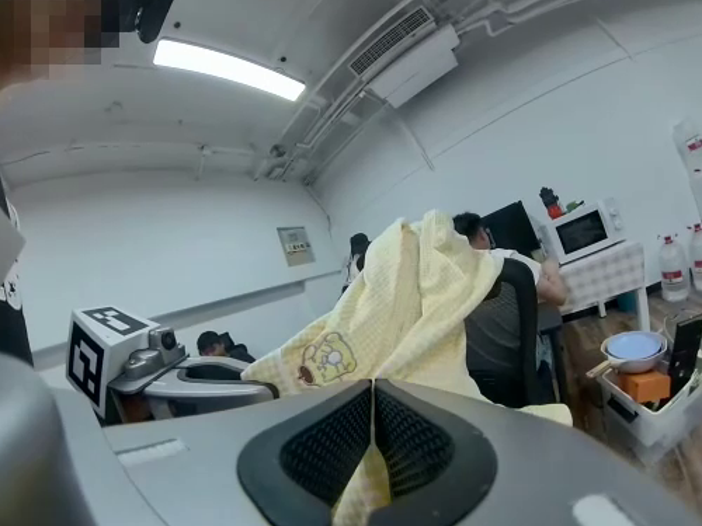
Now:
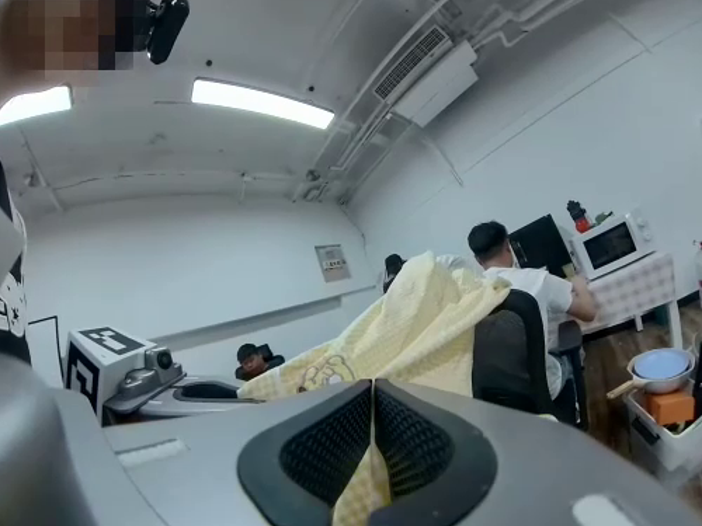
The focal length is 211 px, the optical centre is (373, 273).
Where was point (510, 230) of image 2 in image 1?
[481, 216]
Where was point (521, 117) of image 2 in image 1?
[497, 106]
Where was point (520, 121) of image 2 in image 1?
[495, 110]
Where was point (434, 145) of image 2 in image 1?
[406, 127]
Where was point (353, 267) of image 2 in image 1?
[317, 250]
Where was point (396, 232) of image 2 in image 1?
[363, 215]
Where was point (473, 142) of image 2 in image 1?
[447, 127]
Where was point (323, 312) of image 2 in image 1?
[286, 297]
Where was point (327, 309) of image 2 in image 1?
[290, 294]
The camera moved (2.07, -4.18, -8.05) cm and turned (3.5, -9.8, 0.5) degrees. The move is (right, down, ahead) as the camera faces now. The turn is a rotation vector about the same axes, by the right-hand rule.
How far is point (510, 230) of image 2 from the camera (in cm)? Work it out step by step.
Same point in image 1: (481, 216)
Lens distortion: too large to triangulate
Depth ≈ 194.0 cm
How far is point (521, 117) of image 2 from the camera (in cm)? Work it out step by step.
Same point in image 1: (497, 106)
Lens distortion: too large to triangulate
Depth ≈ 159.4 cm
